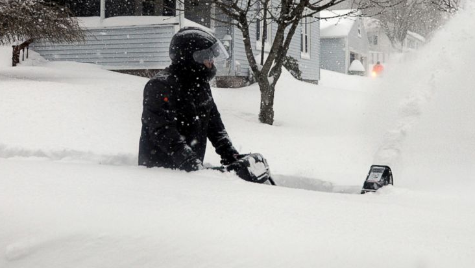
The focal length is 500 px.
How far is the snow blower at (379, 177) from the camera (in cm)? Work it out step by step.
Edges: (363, 183), (393, 183)
Actual span ≈ 19.1 cm
Span in pixels = 393 - 363 = 30 px
Depth = focal length × actual span / span in pixels = 500 × 19.1 / 30 = 318.3 cm
